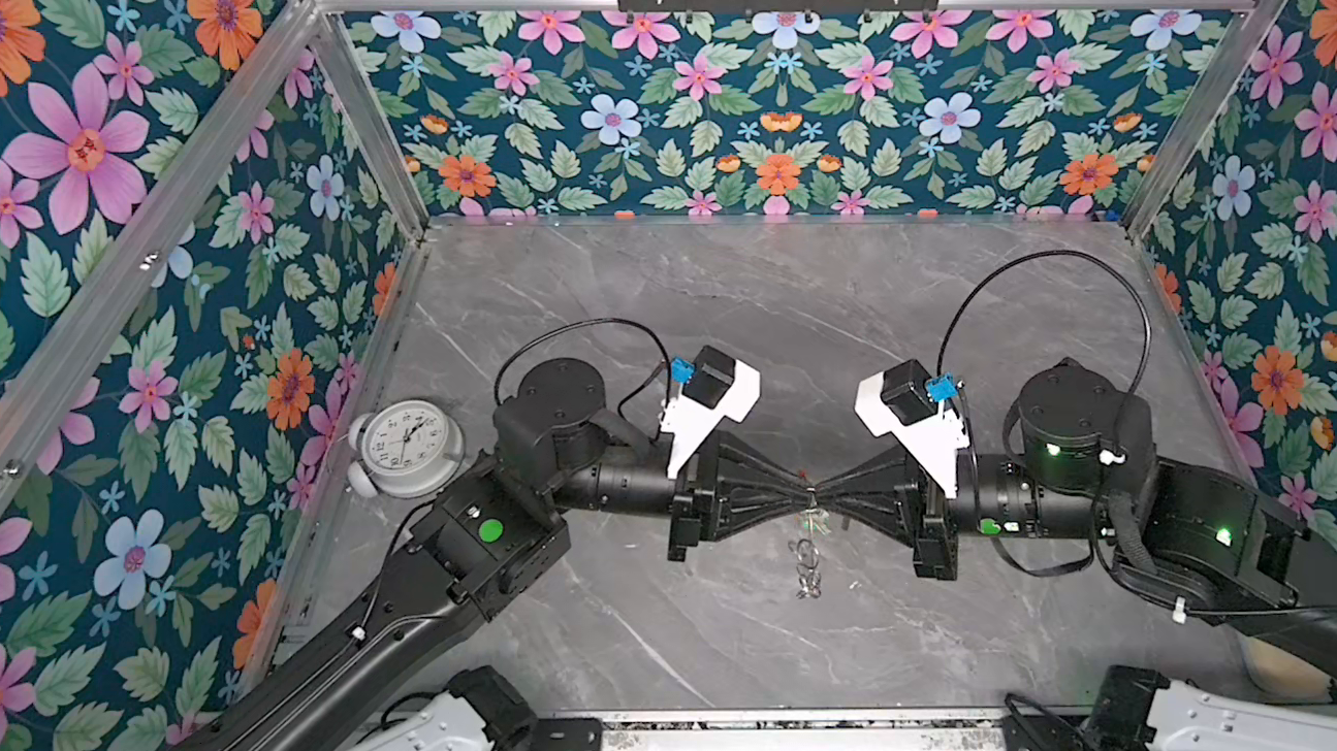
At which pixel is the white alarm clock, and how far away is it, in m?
(404, 448), 0.928 m
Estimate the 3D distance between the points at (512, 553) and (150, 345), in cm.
49.8
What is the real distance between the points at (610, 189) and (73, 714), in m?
0.857
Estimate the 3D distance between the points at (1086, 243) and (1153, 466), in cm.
81.2
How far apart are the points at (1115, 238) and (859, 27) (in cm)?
56.2
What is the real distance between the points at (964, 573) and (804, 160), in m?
0.636
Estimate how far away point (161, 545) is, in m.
0.744
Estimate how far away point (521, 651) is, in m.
0.828
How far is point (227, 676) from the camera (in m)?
0.836
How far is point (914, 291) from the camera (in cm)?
114.6
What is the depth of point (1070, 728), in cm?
74.1
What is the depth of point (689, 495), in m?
0.514
